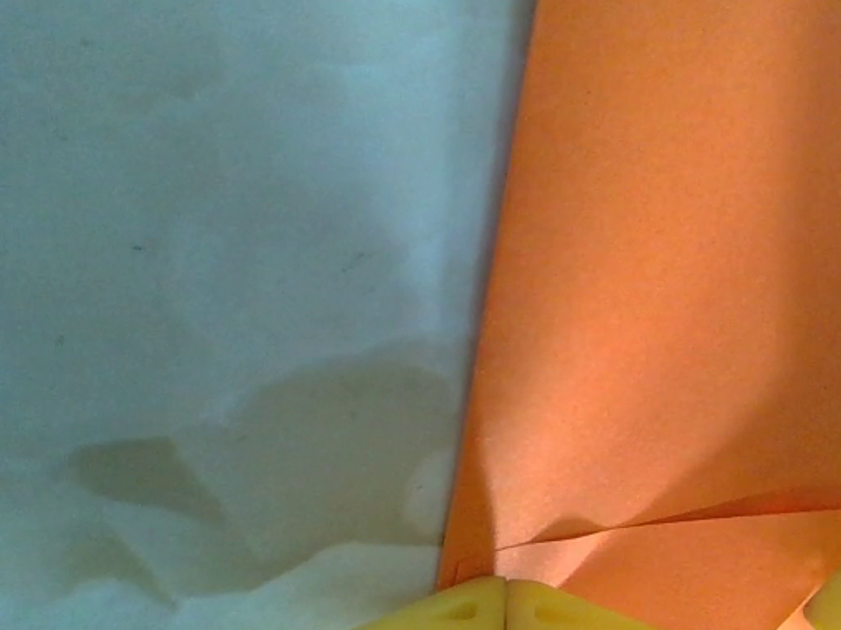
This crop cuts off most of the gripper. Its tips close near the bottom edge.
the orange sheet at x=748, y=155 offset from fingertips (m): 0.033 to the right, then 0.060 up, then 0.024 forward
